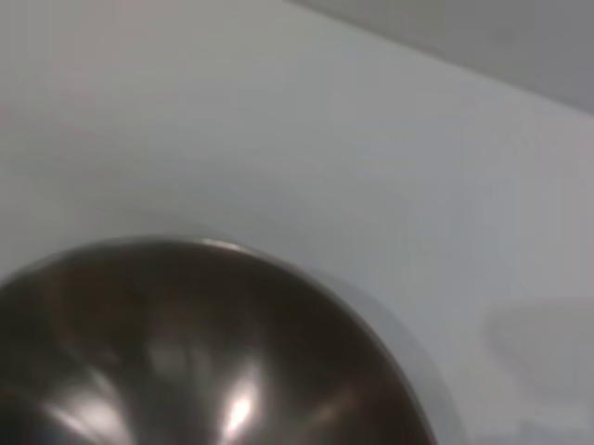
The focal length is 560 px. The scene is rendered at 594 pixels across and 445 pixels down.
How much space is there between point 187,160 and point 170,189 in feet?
0.073

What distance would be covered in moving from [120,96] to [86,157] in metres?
0.049

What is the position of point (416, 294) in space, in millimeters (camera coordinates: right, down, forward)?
(64, 40, 321)

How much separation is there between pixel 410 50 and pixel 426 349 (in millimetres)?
215

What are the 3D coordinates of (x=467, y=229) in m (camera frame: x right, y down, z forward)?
(0.099, 0.003, 0.342)

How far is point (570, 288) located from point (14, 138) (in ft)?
1.140

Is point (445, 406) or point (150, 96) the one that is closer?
point (445, 406)

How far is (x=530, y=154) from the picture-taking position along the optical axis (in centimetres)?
36.8

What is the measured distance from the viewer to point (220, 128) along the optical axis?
361mm

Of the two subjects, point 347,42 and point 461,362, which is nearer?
point 461,362

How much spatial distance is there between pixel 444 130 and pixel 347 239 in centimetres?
10.6

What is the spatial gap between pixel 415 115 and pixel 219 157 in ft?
0.438

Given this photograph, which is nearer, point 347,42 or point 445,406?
point 445,406

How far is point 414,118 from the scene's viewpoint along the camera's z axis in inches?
14.80

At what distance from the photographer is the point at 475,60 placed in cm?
39.6

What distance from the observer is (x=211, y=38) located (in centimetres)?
39.4

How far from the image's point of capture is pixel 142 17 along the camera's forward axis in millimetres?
399

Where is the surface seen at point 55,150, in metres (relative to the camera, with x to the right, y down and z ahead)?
(-0.153, -0.045, 0.350)

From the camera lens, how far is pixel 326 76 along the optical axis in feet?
1.268

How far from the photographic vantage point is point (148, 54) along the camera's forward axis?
0.385m

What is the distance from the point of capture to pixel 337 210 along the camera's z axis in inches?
13.41
